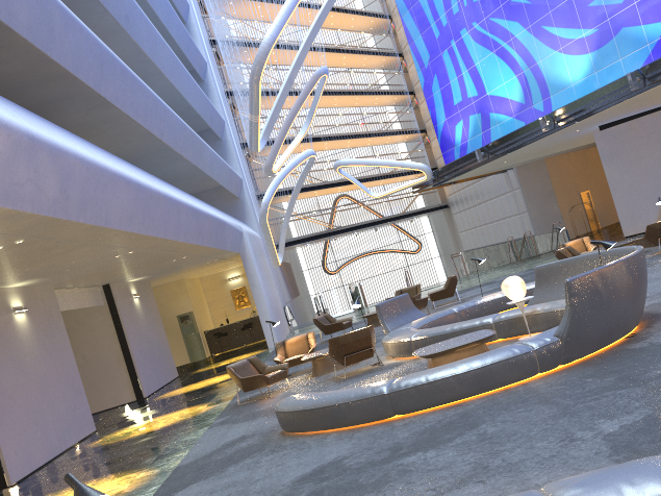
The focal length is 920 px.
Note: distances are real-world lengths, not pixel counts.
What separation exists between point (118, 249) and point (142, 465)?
5.28 m

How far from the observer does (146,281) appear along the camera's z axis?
31.1 metres

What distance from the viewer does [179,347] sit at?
38824mm

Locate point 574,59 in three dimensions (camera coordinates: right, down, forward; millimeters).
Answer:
(8011, -6175, 30359)

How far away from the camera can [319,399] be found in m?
11.3

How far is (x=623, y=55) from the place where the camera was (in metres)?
28.0

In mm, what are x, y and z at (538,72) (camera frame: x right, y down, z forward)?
(7327, -6168, 32493)

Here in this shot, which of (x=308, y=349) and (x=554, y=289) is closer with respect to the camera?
(x=554, y=289)

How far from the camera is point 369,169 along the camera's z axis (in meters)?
53.4

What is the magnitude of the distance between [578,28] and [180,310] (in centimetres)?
1952

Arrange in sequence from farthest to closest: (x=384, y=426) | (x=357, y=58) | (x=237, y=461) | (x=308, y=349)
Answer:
1. (x=357, y=58)
2. (x=308, y=349)
3. (x=237, y=461)
4. (x=384, y=426)

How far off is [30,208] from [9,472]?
23.4 feet

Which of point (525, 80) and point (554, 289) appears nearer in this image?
point (554, 289)

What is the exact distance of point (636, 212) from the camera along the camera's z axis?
107ft

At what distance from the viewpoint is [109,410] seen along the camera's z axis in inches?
1024

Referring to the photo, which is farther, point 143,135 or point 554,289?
point 143,135

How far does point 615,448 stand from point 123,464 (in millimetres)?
9189

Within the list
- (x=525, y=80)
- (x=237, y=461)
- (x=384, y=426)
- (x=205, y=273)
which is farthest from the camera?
(x=205, y=273)

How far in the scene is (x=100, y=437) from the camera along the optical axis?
19241 millimetres

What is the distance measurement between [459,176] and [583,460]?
111ft

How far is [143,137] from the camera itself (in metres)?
24.4

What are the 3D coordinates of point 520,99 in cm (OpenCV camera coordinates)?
(703, -547, 3404)

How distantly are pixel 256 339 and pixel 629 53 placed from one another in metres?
19.0
